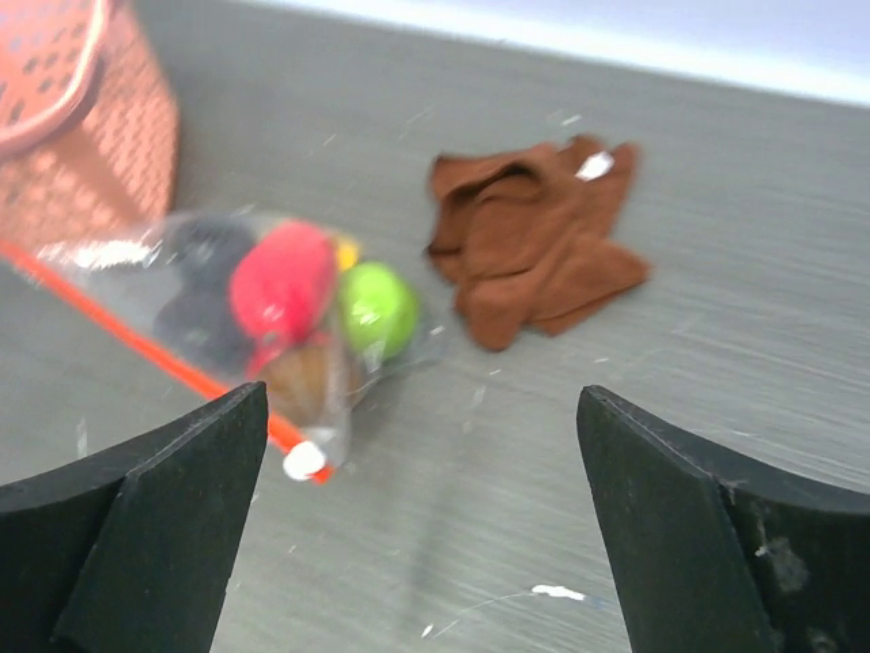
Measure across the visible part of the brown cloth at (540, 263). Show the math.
Actual size ≈ 15.2 cm
Opposite edges: (525, 150), (551, 335)
Size in pixels = √((551 - 525)² + (335 - 150)²) = 187 px
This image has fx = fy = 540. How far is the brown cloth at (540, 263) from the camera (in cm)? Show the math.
Depth = focal length × actual size / size in pixels = 540 × 15.2 / 187 = 43.9 cm
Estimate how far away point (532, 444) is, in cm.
40.8
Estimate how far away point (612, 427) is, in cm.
12.1
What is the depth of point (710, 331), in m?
0.440
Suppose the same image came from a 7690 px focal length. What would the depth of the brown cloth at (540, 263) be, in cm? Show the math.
Depth = focal length × actual size / size in pixels = 7690 × 15.2 / 187 = 625.1 cm
